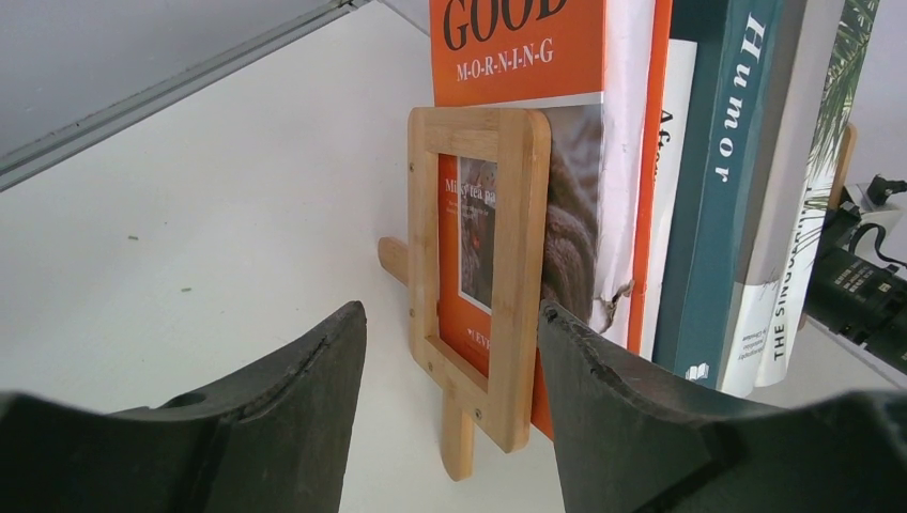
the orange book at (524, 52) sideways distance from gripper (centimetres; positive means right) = 3.7
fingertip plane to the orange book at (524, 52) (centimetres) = 14.8
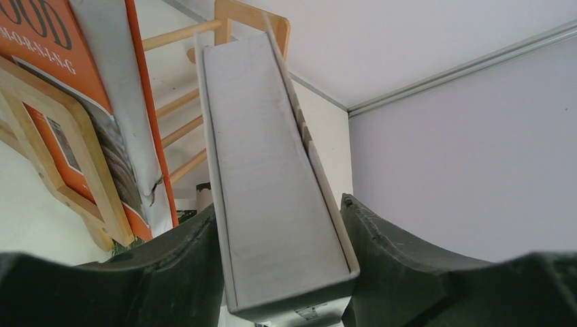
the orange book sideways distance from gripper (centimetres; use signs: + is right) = -18.1
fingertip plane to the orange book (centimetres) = 12.6
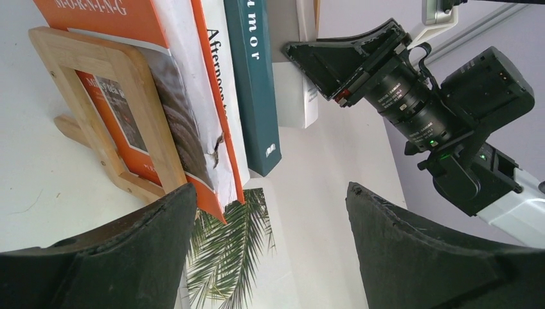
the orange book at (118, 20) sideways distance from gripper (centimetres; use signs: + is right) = -10.9
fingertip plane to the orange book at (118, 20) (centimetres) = 11.8
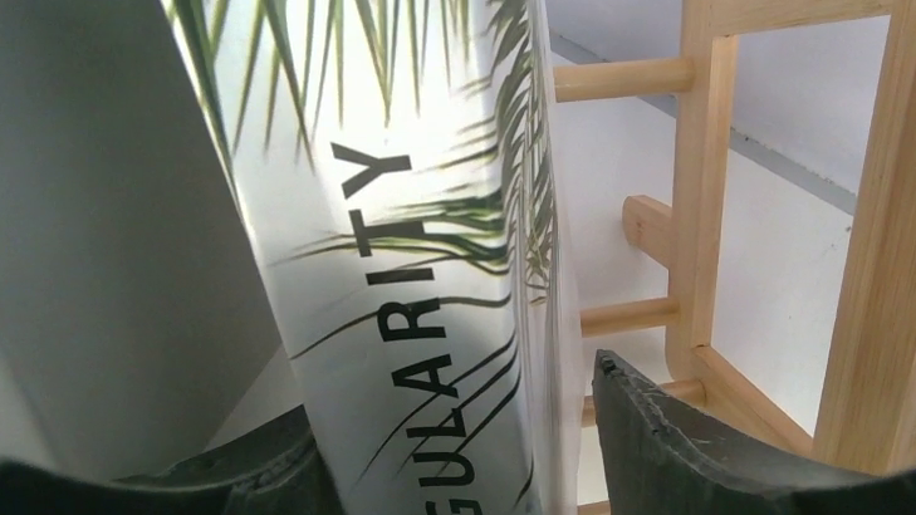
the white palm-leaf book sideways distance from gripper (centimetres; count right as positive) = -1.3
